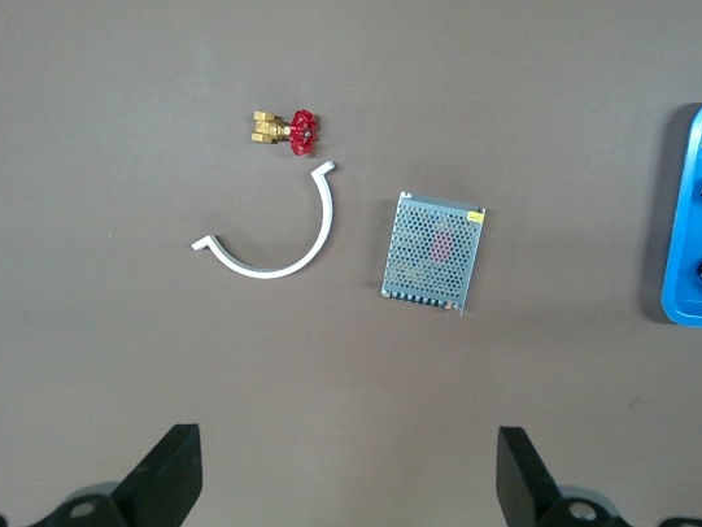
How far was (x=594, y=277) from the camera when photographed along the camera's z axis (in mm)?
602

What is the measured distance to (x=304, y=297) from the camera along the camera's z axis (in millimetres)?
643

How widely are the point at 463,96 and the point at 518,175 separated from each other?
4.47 inches

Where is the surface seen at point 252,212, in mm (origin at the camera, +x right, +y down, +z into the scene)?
(-121, -63, 631)

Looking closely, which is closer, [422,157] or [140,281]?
[422,157]

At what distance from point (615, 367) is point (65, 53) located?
30.73 inches

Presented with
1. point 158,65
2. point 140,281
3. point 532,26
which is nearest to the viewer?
point 532,26

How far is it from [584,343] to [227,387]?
466mm

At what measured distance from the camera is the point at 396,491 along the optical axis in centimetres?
67.8

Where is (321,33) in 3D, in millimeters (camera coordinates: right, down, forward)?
(-34, -268, 586)

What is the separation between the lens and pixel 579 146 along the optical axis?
0.578 meters

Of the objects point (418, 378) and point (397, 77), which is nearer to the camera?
point (397, 77)

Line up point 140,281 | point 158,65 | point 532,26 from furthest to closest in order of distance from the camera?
point 140,281 → point 158,65 → point 532,26

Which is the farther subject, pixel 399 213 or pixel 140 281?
pixel 140 281

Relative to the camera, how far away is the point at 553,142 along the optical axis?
58.0cm

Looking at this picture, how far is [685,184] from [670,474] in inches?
15.03

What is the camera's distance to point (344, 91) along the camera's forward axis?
59.4 centimetres

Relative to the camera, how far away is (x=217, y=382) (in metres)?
0.675

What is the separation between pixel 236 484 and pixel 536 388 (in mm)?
426

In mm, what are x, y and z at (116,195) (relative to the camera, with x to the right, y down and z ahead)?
(-293, -85, 644)

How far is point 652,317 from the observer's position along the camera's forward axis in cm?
60.3

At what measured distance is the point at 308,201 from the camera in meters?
0.621

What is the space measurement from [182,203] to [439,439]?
44.9cm
